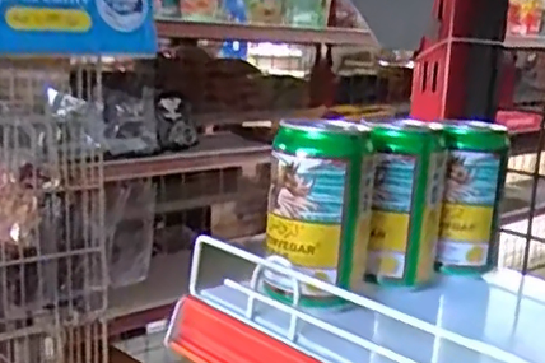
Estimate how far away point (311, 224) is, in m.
0.424
